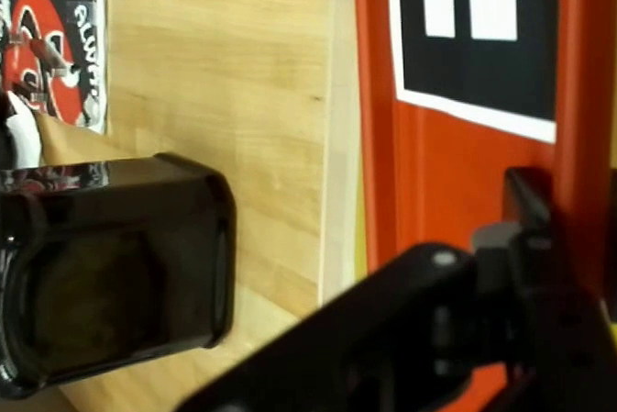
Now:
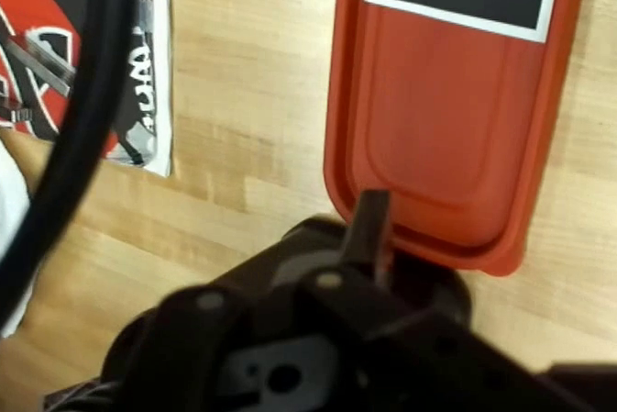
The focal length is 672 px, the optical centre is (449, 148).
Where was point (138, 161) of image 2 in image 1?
[88, 123]
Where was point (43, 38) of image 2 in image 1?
[51, 40]
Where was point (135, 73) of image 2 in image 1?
[87, 56]
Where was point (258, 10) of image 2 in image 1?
out of view
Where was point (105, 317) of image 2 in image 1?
hidden
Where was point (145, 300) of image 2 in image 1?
hidden
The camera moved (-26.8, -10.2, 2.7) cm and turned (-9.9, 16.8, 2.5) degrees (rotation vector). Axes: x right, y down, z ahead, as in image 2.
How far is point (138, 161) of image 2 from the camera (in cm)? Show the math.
Same point in image 1: (88, 123)
Lens distortion: small
Without the rotation = (88, 123) rotated by (9.9, -16.8, -2.5) degrees = (-242, 8)
Shift in x = -242 − 138 = -380 px
Pixels from centre = -242 − 449 = -691 px
Depth = (focal length × move right − pixels from centre × move ahead) / shift = (672 × (-26.8) − (-691) × 2.7) / (-380) = (-18009.6 − (-1865.7)) / (-380) = -16143.9 / (-380) = 42.5 cm
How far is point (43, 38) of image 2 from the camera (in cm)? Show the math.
Same point in image 1: (51, 40)
Lens distortion: small
Without the rotation = (51, 40) rotated by (9.9, -16.8, -2.5) degrees = (-326, -105)
Shift in x = -326 − 43 = -369 px
Pixels from centre = -326 − 449 = -775 px
Depth = (focal length × move right − pixels from centre × move ahead) / shift = (672 × (-26.8) − (-775) × 2.7) / (-369) = (-18009.6 − (-2092.5)) / (-369) = -15917.1 / (-369) = 43.1 cm
